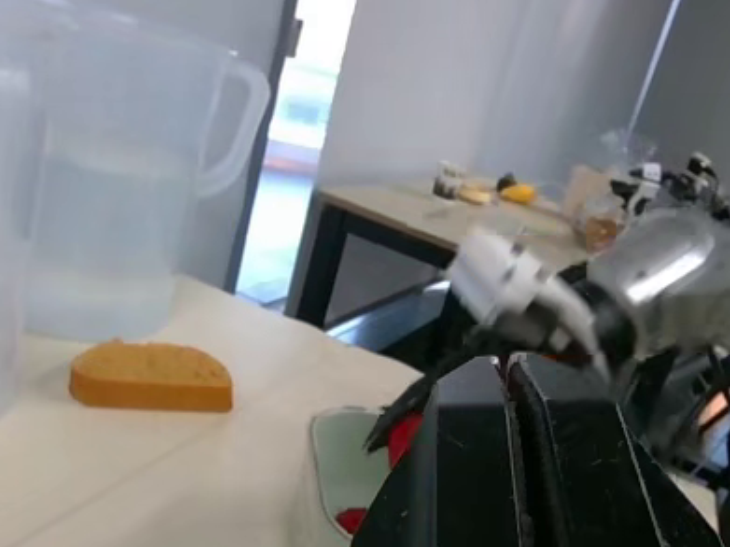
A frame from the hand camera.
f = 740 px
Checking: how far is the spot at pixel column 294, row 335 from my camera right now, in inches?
About 30.0 inches

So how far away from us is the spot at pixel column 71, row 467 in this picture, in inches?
About 18.7 inches

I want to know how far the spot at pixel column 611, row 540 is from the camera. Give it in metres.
About 0.058 metres

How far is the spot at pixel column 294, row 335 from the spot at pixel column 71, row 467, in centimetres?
About 31.4 centimetres

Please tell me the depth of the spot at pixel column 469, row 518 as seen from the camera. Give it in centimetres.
About 6.0 centimetres

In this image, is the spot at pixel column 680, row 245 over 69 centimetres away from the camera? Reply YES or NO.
NO

